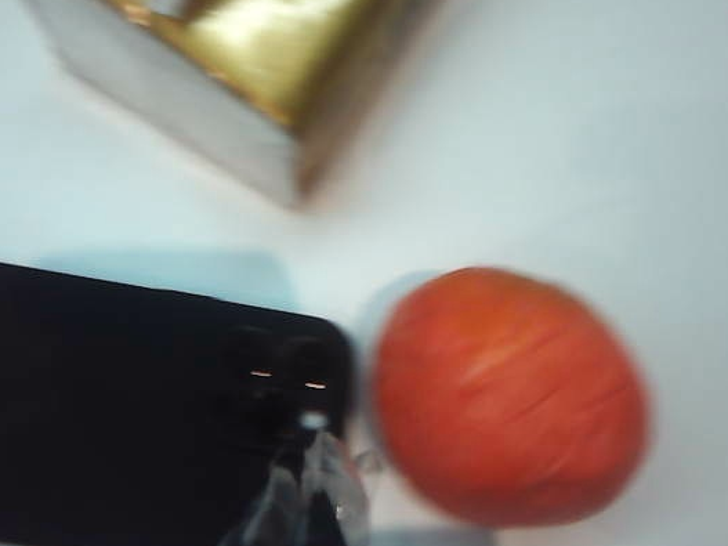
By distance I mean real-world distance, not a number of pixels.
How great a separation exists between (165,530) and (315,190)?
12.0cm

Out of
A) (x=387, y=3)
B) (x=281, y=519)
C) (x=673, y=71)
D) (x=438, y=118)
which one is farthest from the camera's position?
(x=673, y=71)

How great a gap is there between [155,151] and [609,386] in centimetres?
16.6

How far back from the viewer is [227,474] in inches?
7.49

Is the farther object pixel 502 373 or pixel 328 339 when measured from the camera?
pixel 328 339

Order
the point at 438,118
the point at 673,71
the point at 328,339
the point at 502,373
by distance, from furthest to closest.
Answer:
1. the point at 673,71
2. the point at 438,118
3. the point at 328,339
4. the point at 502,373

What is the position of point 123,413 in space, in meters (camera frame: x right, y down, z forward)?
(-0.072, 0.042, 0.191)

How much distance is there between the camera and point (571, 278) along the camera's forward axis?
9.13 inches

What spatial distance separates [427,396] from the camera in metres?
0.167

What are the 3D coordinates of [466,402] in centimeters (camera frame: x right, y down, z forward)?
(2.6, 3.3, 16.2)

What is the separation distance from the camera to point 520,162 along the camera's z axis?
24.0 cm

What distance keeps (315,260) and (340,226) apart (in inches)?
0.62

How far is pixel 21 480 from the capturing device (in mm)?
183

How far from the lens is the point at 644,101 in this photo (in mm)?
255

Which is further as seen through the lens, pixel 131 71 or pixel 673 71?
pixel 673 71

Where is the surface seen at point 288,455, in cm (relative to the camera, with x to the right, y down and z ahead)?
(-2.3, 5.6, 19.4)

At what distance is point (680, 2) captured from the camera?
269 millimetres

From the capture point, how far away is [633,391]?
0.555 ft

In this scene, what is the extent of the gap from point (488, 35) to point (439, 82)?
0.031m

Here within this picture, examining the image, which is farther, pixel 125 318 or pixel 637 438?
pixel 125 318

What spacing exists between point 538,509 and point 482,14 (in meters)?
0.188

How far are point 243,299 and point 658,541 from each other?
0.528 ft

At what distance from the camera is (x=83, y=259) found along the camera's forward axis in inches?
8.25
